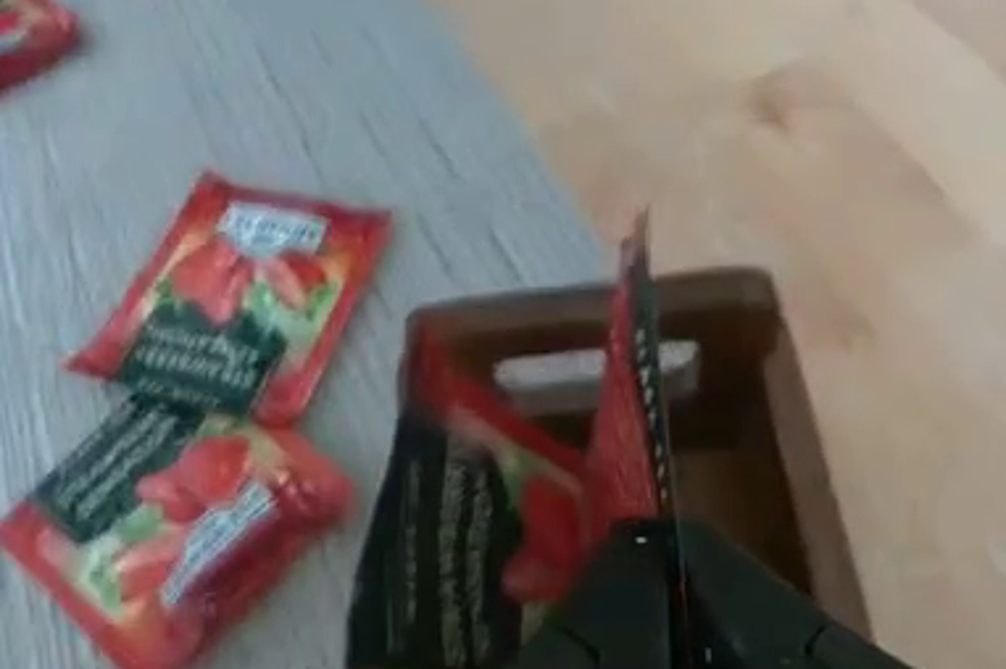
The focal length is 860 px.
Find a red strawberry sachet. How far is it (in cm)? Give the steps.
Pixel: (169, 522)
Edges: (72, 614), (267, 426)
Span in the image = √((267 − 72)² + (614 − 426)²) = 271 px
True span ≈ 6.0 cm
Depth = focal length × true span ÷ span in the image = 860 × 6.0 ÷ 271 = 19.0 cm
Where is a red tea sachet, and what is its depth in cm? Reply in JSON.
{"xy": [214, 341], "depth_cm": 22.6}
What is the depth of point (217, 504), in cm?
20.0
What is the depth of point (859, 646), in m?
0.069
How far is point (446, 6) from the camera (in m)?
0.308
